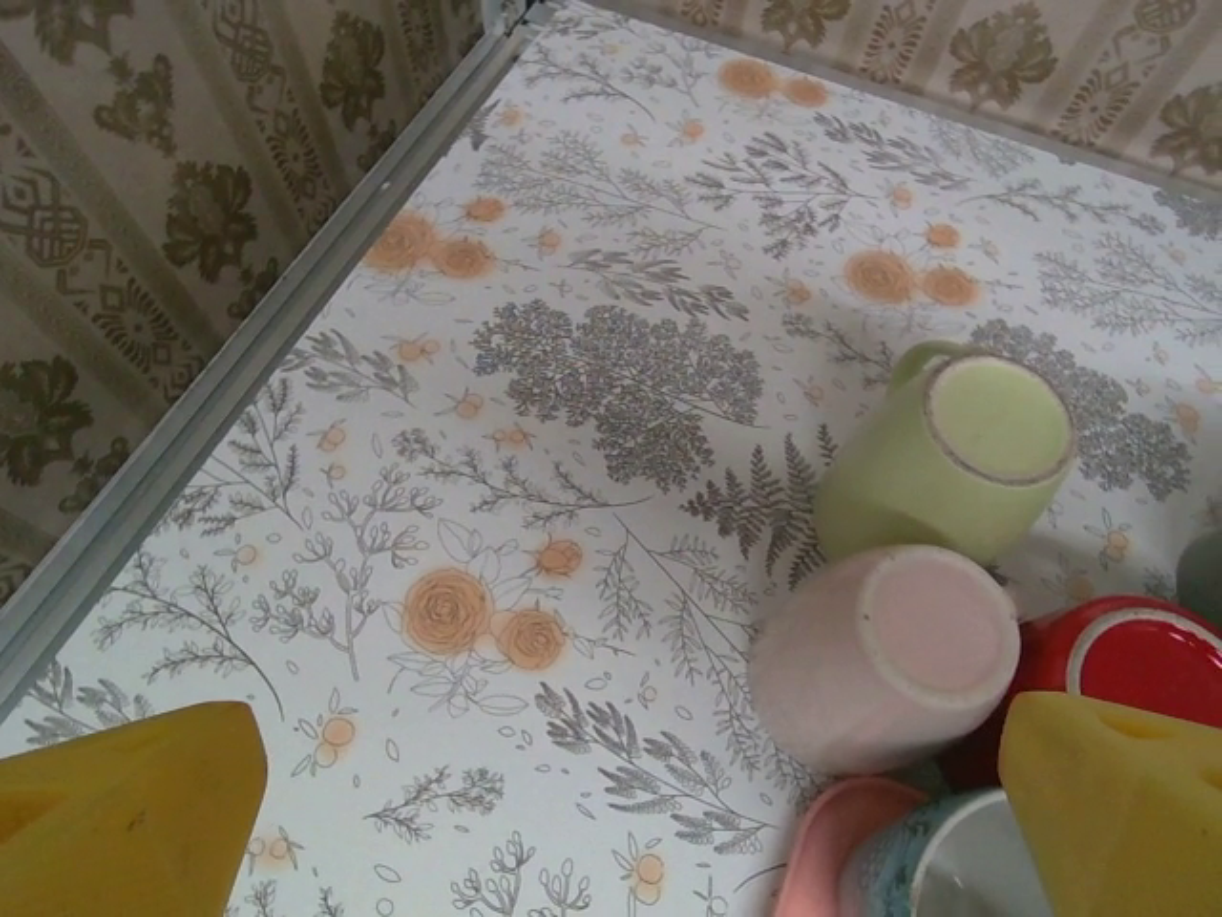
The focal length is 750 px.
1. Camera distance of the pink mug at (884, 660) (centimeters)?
Roughly 23.2 cm
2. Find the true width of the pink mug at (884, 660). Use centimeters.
Roughly 7.0 cm
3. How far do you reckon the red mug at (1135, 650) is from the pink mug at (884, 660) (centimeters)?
Roughly 9.8 cm
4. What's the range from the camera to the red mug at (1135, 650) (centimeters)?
Roughly 25.4 cm
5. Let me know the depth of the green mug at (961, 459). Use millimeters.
Roughly 264 mm
